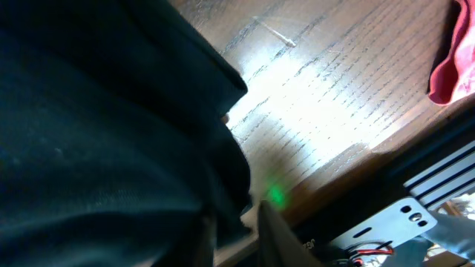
Q: Based on the wrist camera image, which vertical direction must the end effector shift to point directly at the black garment at pixel x=142, y=133?
=> Up from the camera's view.
Q: Based on the wrist camera image, which vertical direction must the end effector shift to point directly at the coral-red garment at pixel x=453, y=77?
=> Up from the camera's view.
How far back from the lens is the black garment at pixel x=142, y=133?
=> Close to 0.119 meters.
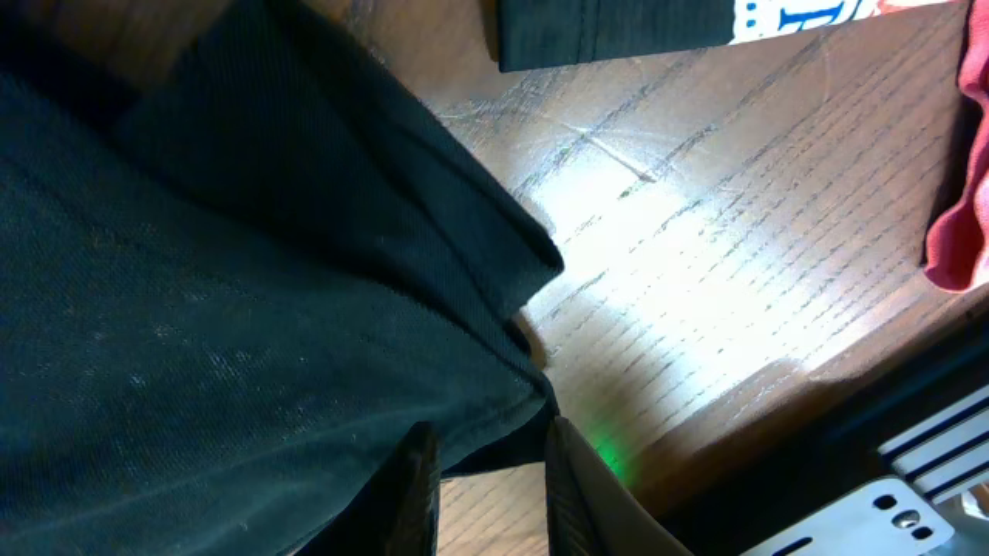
Q: Based on the wrist camera image, which vertical direction must the end effector shift to point directly at the cloth at pixel x=275, y=263?
=> Up from the camera's view.
Q: Based on the wrist camera image, which vertical direction must the end effector shift to point directly at the coral-red garment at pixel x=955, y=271?
=> Up from the camera's view.
How far back from the lens is the coral-red garment?
=> Close to 0.145 meters.
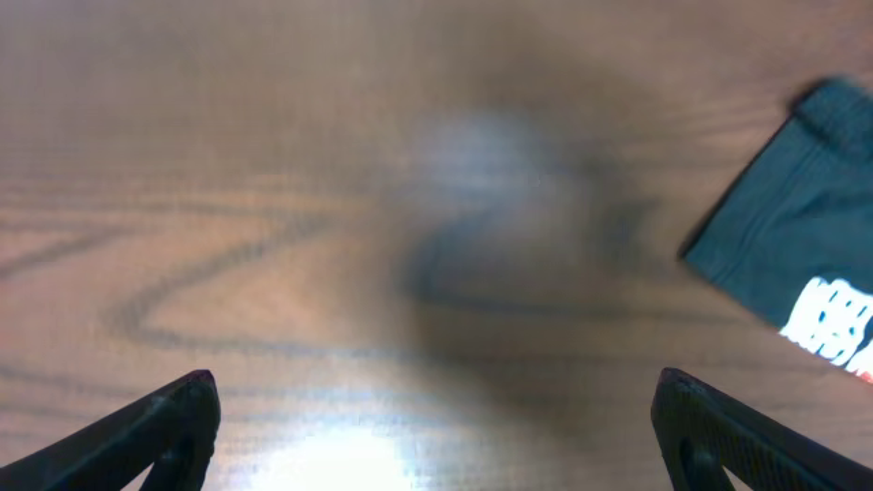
How far back from the lens is the garment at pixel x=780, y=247?
=> Close to 0.195 meters.
